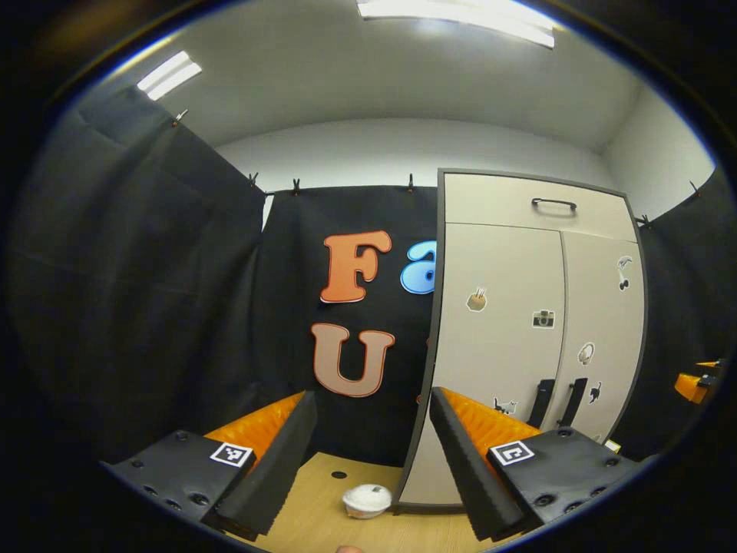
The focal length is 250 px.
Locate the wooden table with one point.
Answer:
[320, 530]

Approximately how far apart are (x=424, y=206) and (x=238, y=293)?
91.0 cm

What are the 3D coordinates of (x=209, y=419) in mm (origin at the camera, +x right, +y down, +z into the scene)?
(-557, 561, 579)

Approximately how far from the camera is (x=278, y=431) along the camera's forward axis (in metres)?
0.09

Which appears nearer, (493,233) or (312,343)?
(493,233)

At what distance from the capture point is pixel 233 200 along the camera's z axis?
946 mm

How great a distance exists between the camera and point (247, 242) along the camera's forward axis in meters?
1.03

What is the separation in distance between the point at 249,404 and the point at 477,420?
99.6 cm

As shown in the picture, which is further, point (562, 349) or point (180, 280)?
point (180, 280)

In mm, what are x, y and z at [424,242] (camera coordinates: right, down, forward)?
(230, -159, 975)

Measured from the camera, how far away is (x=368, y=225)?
3.459 ft

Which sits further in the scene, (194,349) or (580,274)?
(194,349)

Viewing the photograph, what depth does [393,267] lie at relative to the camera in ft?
3.15

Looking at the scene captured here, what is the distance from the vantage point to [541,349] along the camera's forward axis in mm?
439

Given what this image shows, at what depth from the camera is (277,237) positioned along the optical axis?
43.67 inches

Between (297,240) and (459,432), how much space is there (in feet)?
3.66

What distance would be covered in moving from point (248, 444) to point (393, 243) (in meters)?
0.97

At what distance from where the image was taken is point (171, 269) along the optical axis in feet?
1.93

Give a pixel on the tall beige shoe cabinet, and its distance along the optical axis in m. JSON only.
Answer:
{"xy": [520, 307], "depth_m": 0.475}
